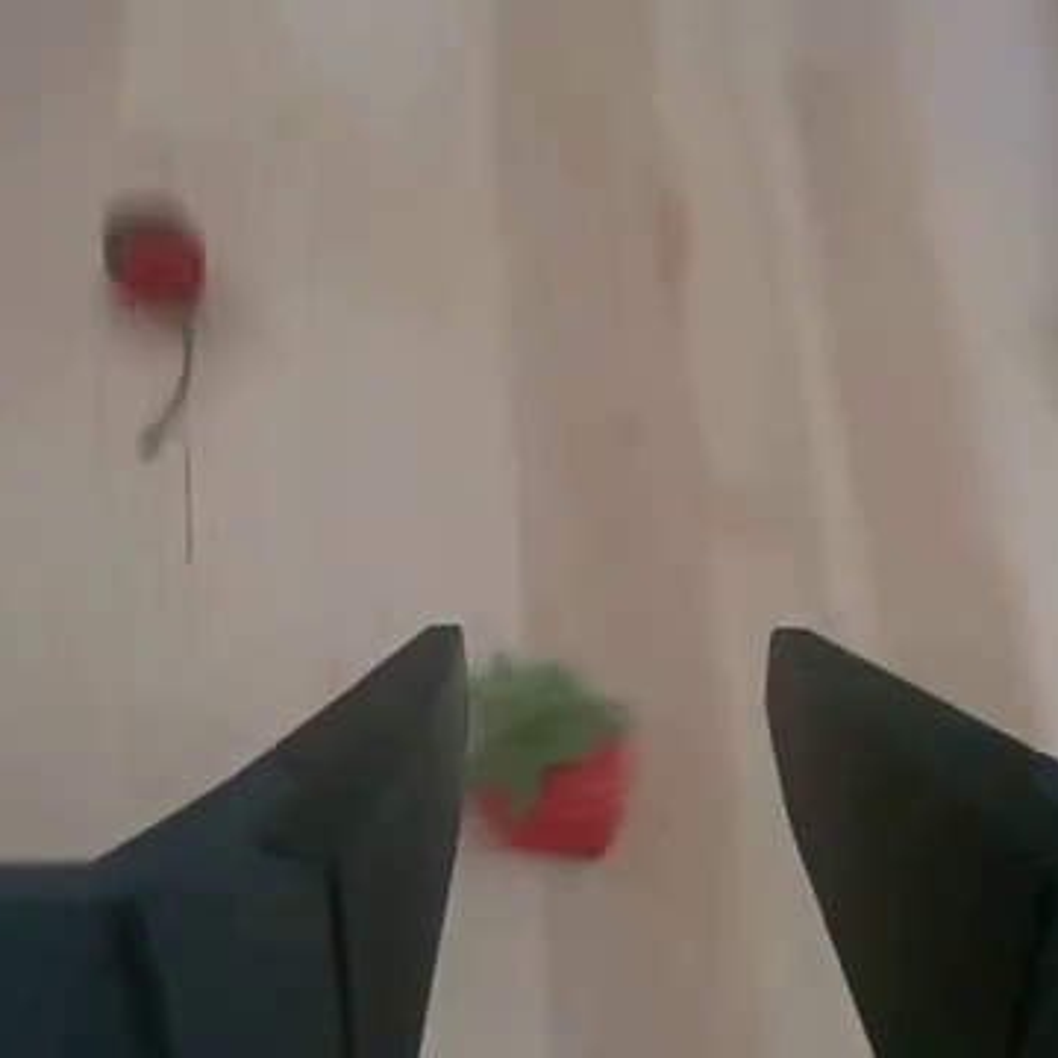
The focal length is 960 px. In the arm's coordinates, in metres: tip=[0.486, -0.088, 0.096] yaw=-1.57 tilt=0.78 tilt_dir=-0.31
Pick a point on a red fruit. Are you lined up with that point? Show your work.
Red fruit: pixel (565, 827)
Spot straight below the gripper: (418, 785)
Offset right in the image: about 0.028 m
Offset up in the image: about -0.009 m
Image right, in the arm's axes = (cos(yaw), sin(yaw)) = (cos(-1.57), sin(-1.57)) = (0.001, -1.000)
Image up, in the arm's axes = (-sin(yaw), cos(yaw)) = (1.000, 0.001)
Move = offset right * image right + offset up * image up = 0.028 * (0.001, -1.000) + (-0.009) * (1.000, 0.001) = (-0.009, -0.028) m
Target = tip + move = (0.486, -0.088) + (-0.009, -0.028) = (0.477, -0.116) m
Length of the move = sqrt((-0.009)^2 + (-0.028)^2) = 0.029 m
Lined up (within 0.02 m)? 0.029 >= 0.02, so no
